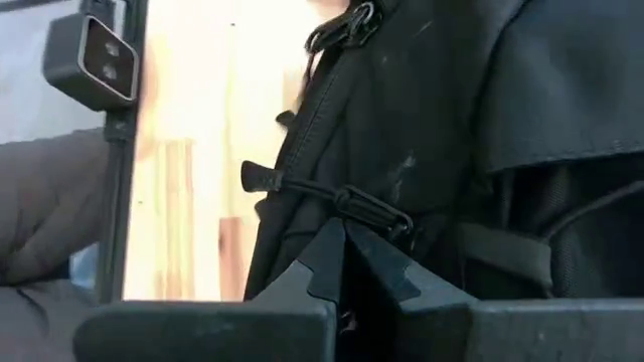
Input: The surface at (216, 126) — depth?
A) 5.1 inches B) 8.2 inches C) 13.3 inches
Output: B
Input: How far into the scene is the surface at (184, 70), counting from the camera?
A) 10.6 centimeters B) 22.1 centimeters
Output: B
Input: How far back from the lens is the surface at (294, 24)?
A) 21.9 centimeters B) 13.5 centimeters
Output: A
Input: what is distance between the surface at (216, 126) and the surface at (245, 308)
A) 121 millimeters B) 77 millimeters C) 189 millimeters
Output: C
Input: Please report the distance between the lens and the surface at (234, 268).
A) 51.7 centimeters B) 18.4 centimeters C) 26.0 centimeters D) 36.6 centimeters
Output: B
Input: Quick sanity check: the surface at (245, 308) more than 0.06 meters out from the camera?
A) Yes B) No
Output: B
